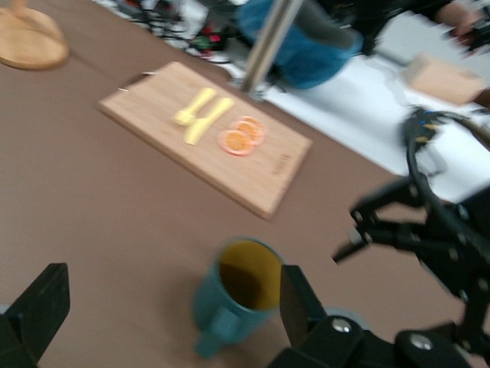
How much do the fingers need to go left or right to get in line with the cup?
3.9 centimeters to the right
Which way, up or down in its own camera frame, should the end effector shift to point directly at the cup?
Down
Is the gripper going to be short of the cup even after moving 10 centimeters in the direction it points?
Yes
